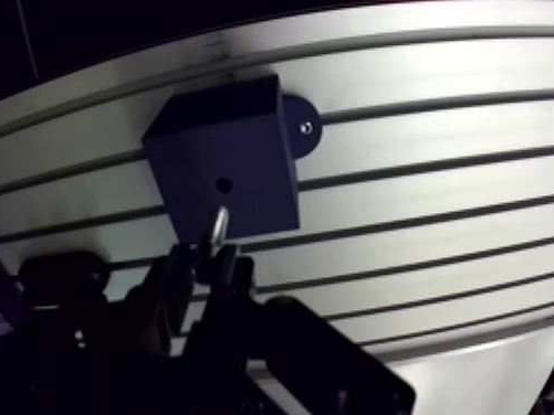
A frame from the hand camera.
the spot at column 12, row 174 distance to camera - 31cm
the spot at column 368, row 44 distance to camera - 26cm
the spot at column 18, row 223 distance to camera - 34cm
